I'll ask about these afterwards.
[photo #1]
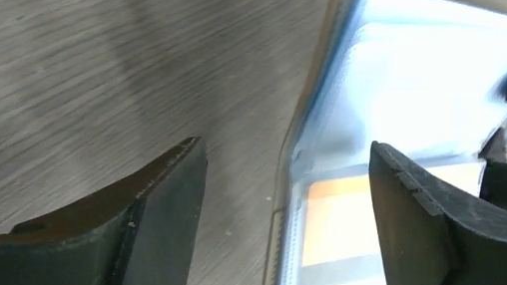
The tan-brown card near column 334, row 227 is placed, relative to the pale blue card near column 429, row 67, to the left in this shot.
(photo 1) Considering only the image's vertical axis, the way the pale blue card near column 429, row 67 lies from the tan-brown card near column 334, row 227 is up.
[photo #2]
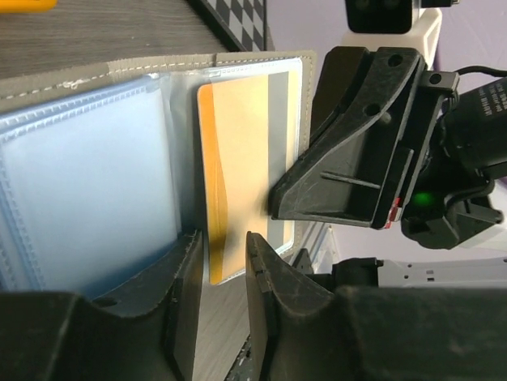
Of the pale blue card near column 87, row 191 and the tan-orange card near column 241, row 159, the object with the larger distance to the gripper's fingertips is the pale blue card.
